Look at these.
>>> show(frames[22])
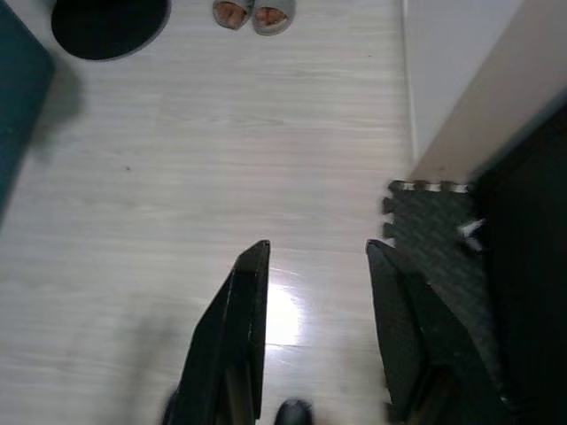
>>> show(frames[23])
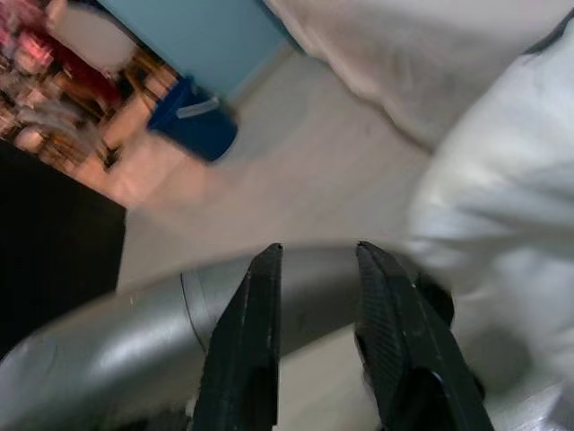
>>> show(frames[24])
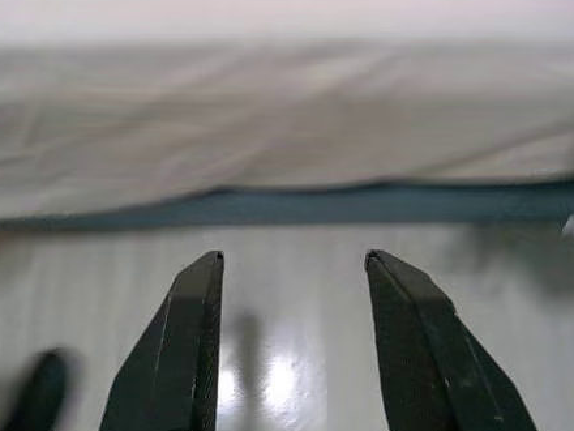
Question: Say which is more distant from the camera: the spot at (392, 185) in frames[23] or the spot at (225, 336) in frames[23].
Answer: The spot at (392, 185) in frames[23].

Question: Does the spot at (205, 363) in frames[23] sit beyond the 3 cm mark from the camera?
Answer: Yep.

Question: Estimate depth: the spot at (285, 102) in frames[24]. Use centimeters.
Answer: Close to 38.0 cm.

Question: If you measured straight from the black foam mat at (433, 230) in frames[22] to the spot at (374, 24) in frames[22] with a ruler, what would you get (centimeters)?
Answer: About 58.9 cm apart.

